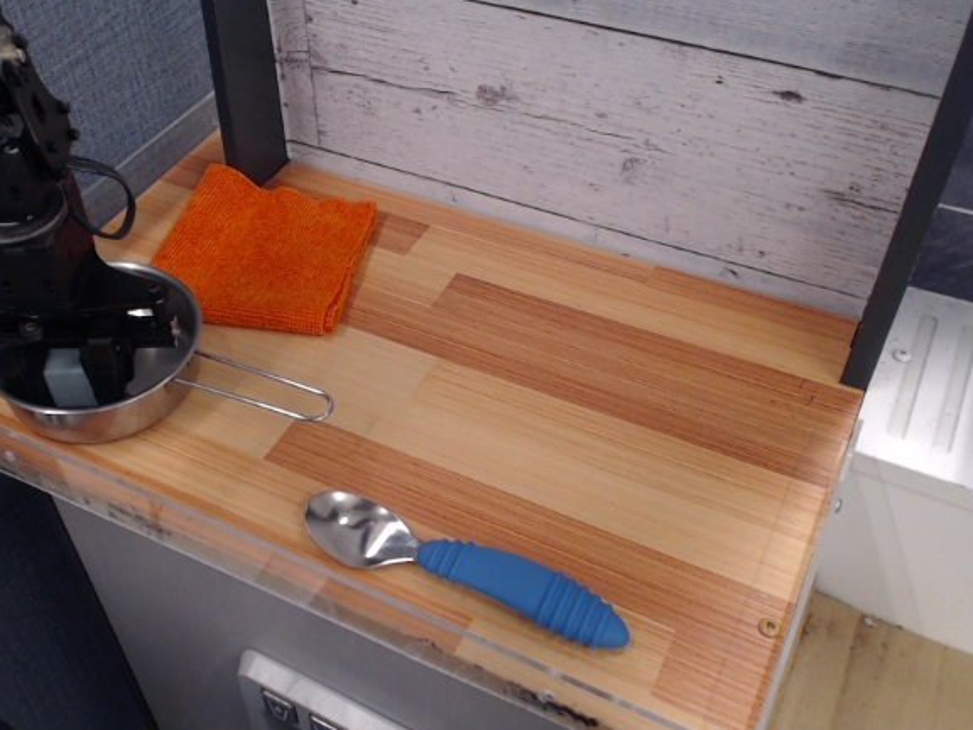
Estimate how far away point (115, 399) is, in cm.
46.3
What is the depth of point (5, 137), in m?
0.374
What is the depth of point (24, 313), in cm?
42.5
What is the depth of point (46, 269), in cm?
40.9
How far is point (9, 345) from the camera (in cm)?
43.9
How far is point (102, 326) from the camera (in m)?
0.440
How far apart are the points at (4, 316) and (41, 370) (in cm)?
4.0
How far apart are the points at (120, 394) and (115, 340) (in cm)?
3.4
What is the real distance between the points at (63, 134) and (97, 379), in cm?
10.9
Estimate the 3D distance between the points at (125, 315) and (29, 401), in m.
0.062
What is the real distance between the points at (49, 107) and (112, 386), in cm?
12.7
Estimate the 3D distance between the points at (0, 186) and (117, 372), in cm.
9.9
